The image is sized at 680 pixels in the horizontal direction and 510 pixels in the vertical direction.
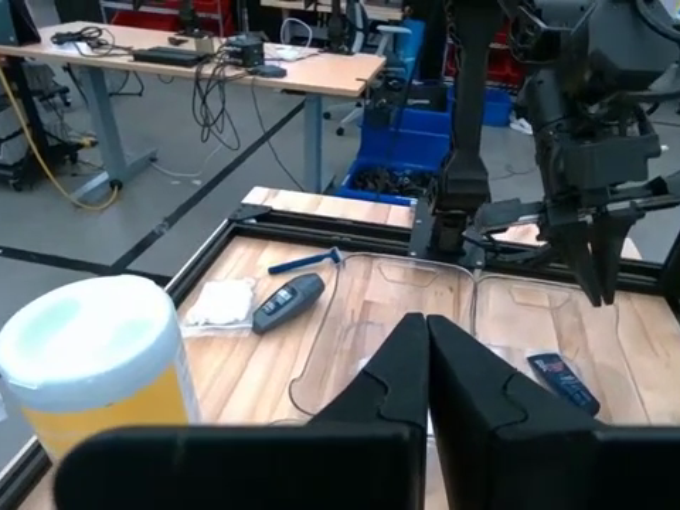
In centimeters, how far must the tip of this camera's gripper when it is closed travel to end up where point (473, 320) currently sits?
56.8

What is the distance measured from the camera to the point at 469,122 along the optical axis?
649mm

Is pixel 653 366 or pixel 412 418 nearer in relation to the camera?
pixel 412 418

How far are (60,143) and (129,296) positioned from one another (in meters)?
3.016

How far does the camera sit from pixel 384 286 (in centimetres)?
70.7

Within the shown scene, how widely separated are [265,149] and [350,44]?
3.086ft

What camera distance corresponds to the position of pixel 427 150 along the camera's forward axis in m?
2.581

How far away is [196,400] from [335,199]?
595 millimetres

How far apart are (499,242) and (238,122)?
334.6 centimetres

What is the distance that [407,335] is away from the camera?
91mm

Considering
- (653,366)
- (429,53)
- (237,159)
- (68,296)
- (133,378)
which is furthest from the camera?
(429,53)

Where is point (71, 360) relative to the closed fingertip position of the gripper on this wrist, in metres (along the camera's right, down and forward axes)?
(-0.186, 0.046, 0.191)

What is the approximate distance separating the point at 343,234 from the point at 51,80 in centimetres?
280.4

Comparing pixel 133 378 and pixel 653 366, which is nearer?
pixel 133 378

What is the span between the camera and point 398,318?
0.648m

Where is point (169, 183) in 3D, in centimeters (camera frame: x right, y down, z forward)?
(-102.8, -43.5, 289.9)

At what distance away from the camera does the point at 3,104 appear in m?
2.570

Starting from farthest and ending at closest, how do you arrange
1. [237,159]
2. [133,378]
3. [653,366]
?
[237,159] → [653,366] → [133,378]

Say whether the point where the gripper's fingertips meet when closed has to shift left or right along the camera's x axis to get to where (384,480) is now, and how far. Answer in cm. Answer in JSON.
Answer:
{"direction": "left", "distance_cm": 1.7}

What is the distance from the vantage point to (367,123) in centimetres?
243.1

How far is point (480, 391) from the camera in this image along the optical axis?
0.220 feet

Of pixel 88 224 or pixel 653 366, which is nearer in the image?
pixel 653 366

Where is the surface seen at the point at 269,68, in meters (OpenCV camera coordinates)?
(-0.312, -0.844, 2.120)

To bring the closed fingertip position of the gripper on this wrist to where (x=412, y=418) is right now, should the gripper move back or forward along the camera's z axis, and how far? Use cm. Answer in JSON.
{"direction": "back", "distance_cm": 4.8}

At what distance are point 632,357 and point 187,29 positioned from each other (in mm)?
2650

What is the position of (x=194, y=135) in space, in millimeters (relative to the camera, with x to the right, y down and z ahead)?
(-1067, -889, 3525)

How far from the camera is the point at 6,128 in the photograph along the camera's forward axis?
2572 mm
